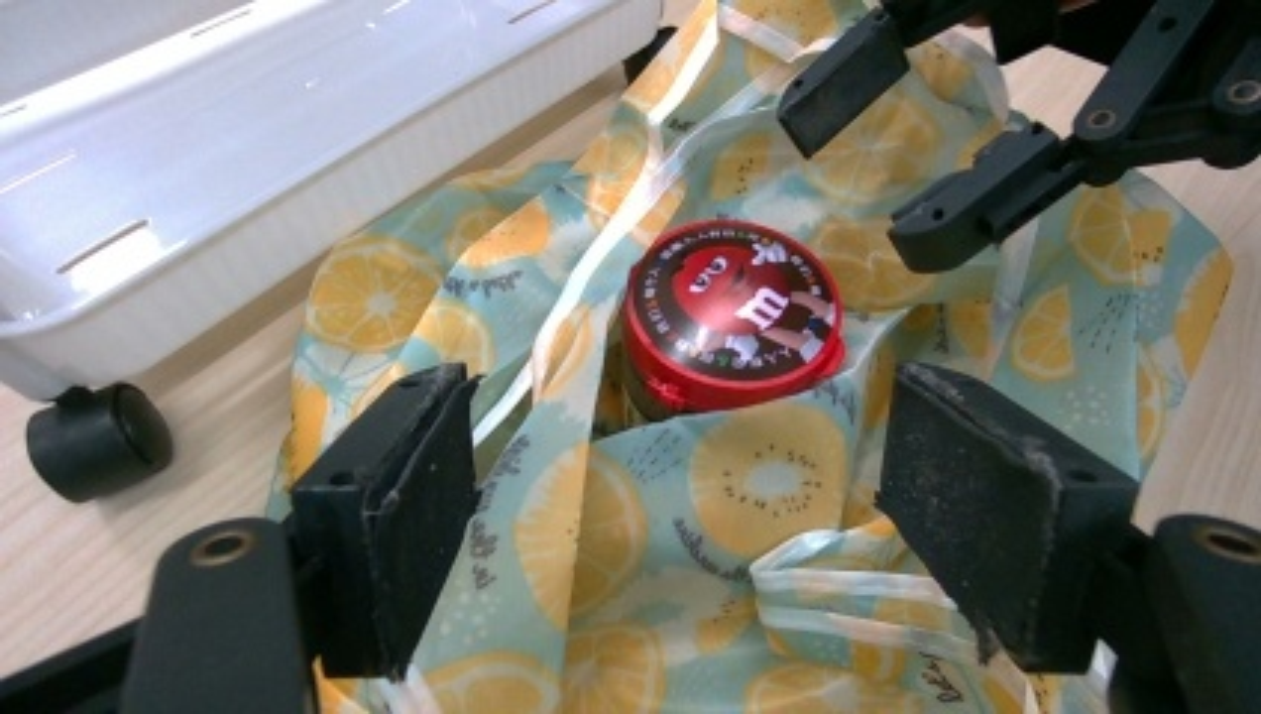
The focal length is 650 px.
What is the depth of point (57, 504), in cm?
23.1
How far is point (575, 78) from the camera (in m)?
0.307
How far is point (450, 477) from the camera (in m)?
0.087
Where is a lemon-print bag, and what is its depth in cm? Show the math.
Location: (688, 575)
Endpoints: (295, 355), (1197, 355)
Size in pixels = 1197 - 295 = 902 px
True size ≈ 28.2 cm
Distance from the camera = focal length * true size / size in pixels = 650 * 28.2 / 902 = 20.3 cm
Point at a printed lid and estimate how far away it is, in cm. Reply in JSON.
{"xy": [733, 301], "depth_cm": 19.1}
